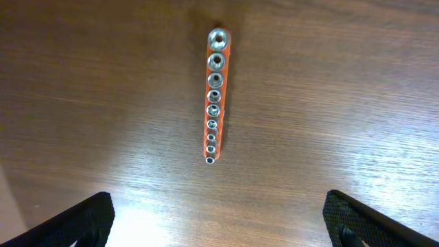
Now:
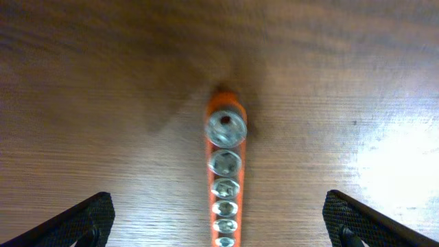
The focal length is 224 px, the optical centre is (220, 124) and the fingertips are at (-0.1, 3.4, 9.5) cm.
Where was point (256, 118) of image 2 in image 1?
[237, 46]
